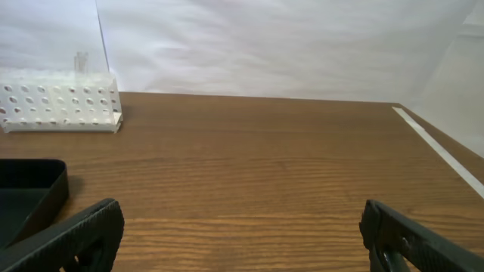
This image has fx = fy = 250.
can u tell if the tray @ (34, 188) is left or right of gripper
Left
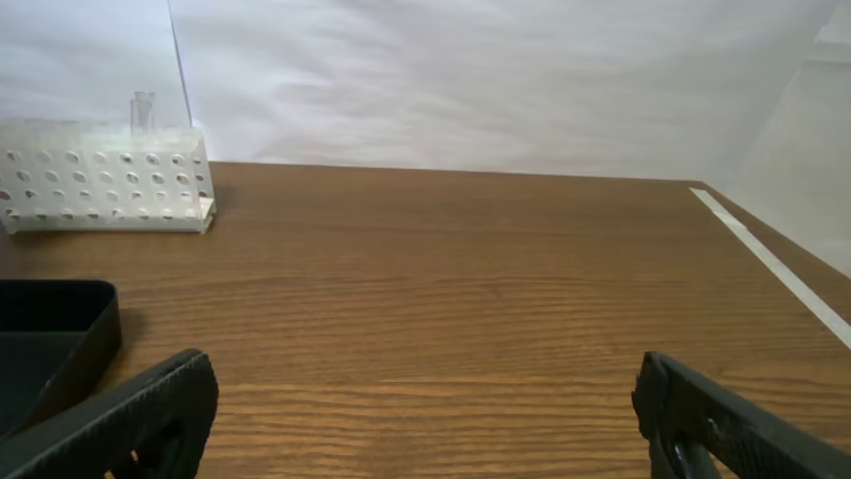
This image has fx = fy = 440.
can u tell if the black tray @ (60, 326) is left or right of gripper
Left
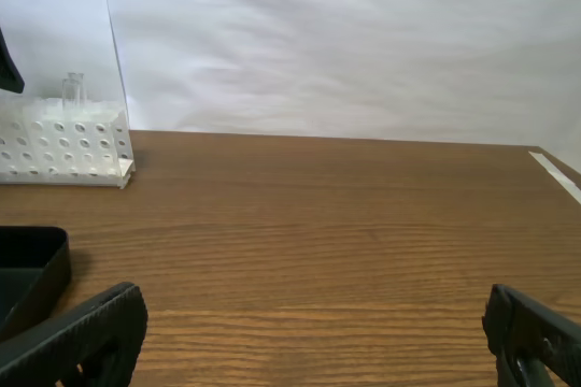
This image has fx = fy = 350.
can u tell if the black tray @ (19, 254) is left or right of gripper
Left
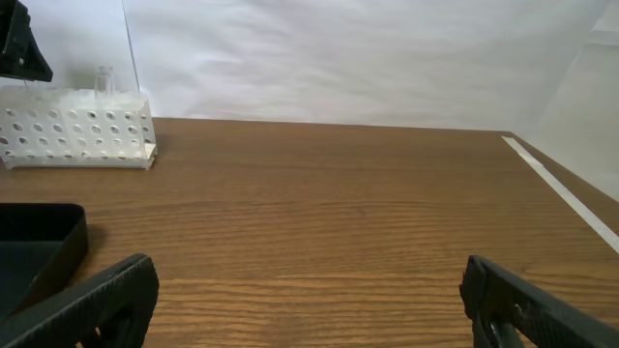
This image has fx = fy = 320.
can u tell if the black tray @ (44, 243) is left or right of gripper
Left
